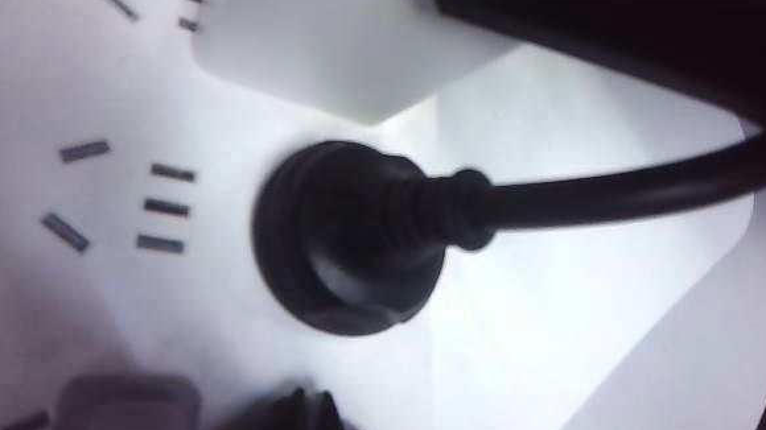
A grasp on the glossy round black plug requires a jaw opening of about 3.5 cm.
